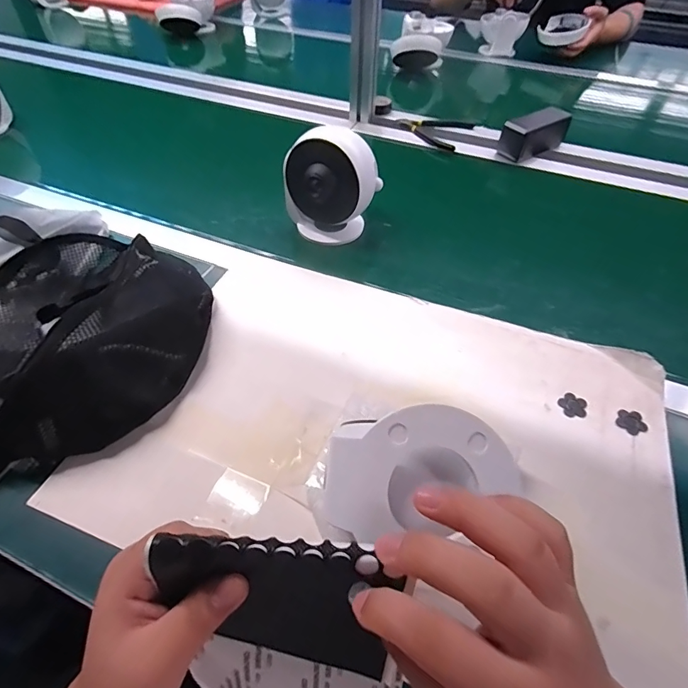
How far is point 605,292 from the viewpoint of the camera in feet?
1.707

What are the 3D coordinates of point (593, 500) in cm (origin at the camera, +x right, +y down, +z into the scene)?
(20.8, 13.0, 35.1)

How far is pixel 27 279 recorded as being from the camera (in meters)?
0.478

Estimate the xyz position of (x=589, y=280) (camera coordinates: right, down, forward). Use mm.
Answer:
(311, -81, 534)

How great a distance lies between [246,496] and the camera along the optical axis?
0.346 meters

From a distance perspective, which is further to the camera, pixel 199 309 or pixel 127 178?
pixel 127 178

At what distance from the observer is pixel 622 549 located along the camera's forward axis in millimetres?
325

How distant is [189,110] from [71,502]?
86.0 cm

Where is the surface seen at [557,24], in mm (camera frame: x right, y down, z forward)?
(552, -827, 1088)

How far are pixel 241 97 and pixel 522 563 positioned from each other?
101.3 cm

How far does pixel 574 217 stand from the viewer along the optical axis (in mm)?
639

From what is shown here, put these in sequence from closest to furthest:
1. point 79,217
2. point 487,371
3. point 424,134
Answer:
point 487,371
point 79,217
point 424,134

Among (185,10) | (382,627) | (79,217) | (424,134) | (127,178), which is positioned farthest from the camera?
(185,10)

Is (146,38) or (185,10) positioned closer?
(185,10)

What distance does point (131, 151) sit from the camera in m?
0.913

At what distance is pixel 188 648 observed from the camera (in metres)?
0.187

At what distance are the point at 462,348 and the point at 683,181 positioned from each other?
0.603 metres

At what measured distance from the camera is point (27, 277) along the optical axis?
473 millimetres

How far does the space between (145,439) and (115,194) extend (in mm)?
757

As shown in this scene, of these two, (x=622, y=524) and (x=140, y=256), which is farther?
(x=140, y=256)

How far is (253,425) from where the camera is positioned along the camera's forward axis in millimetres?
386

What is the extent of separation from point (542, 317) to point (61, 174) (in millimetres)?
960

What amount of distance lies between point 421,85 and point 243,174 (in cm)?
50.0
